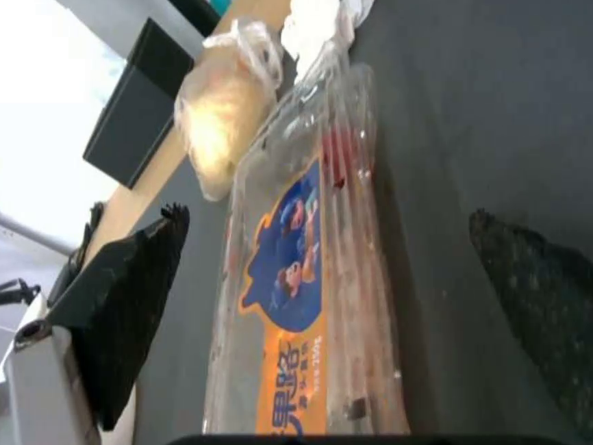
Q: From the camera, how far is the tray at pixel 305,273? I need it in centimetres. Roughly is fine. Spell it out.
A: Seventeen centimetres
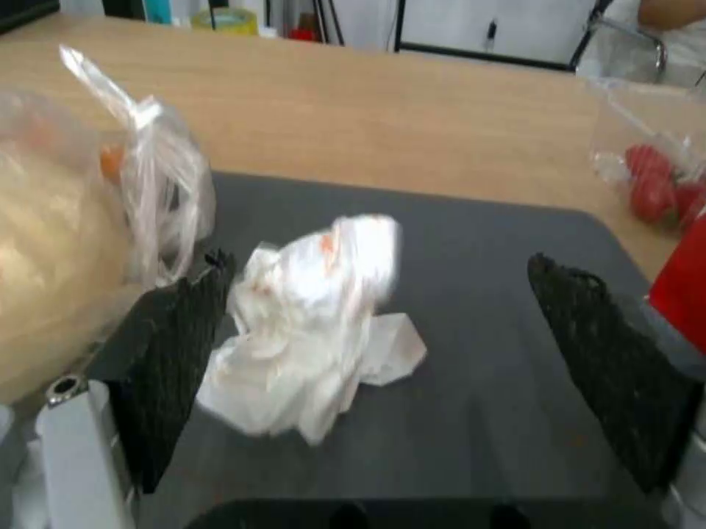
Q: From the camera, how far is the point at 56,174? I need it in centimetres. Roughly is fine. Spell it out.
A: Twelve centimetres
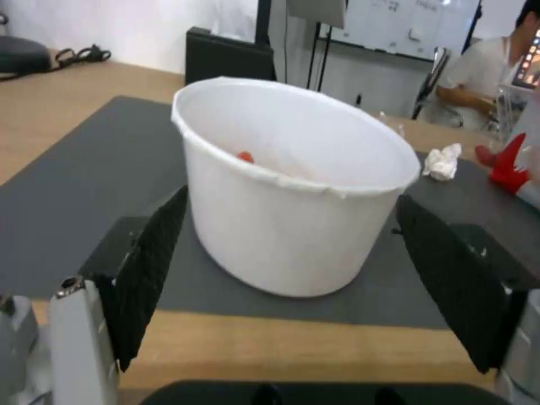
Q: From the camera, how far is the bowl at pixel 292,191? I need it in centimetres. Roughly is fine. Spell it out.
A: Eighteen centimetres
